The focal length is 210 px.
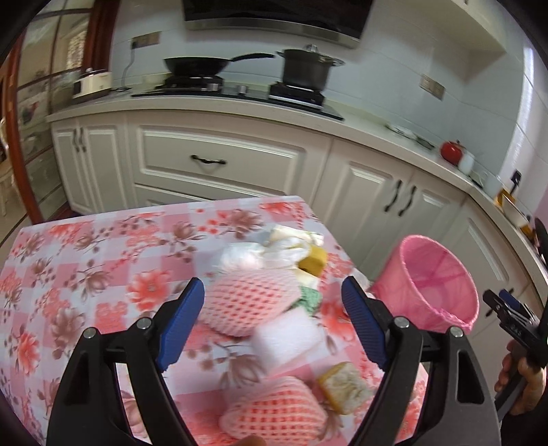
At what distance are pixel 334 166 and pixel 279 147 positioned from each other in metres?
0.175

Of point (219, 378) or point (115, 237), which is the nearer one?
point (219, 378)

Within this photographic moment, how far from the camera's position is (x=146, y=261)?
0.991 feet

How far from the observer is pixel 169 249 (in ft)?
1.097

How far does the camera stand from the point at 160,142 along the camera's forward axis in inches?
25.07

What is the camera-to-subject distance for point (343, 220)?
73.1 centimetres

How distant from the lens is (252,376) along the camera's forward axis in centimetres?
20.7

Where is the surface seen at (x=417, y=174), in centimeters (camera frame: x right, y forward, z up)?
(47.9, 56.4, 17.1)

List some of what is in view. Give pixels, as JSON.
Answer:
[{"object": "bench", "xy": [86, 254]}]

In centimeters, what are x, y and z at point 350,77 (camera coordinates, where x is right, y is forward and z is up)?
(40.7, 85.2, 77.4)

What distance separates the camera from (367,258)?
32.49 inches

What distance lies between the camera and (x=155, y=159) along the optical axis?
0.683m

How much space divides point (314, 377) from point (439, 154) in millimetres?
1203

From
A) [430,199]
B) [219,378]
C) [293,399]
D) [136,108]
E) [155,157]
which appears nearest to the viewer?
[293,399]

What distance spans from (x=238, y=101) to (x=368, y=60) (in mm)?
830

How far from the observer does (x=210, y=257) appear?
34.1cm

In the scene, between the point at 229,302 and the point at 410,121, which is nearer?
the point at 229,302

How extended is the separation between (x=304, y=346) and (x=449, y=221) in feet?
2.709
